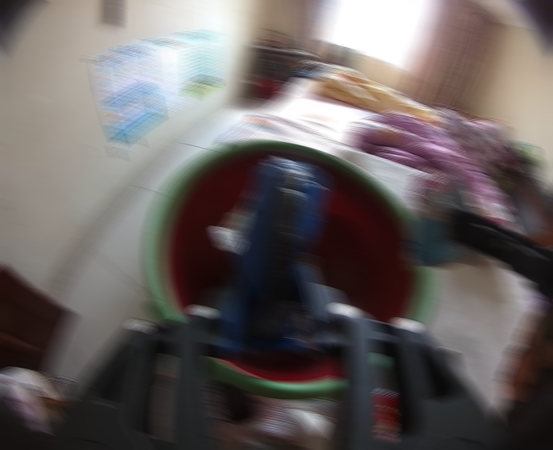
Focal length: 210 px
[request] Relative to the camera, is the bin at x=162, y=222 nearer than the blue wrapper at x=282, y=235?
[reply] Nope
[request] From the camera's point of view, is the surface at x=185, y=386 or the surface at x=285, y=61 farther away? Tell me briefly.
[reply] The surface at x=285, y=61 is farther.
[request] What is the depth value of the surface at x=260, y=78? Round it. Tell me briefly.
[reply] Estimated at 236 cm.
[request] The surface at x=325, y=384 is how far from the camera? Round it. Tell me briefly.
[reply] Approximately 9 cm.
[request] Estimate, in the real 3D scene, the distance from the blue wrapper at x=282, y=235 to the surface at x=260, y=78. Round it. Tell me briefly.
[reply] Roughly 291 cm.
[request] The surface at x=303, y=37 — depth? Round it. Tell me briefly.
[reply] 197 cm or so.
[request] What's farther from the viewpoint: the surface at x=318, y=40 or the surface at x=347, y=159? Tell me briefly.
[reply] That's the surface at x=318, y=40.
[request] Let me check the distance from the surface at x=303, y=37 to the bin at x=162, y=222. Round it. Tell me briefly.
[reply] 295 cm
